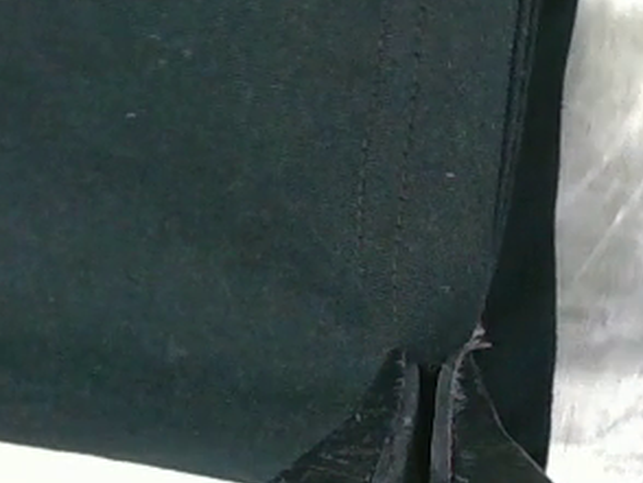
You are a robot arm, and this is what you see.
What distance is the surface at (407, 40) from the camera at? 0.171 m
Tell me the distance from the viewpoint to the surface at (641, 403). 0.184 m
The surface at (530, 14) and the surface at (130, 204): which of them is farther from the lens? The surface at (130, 204)
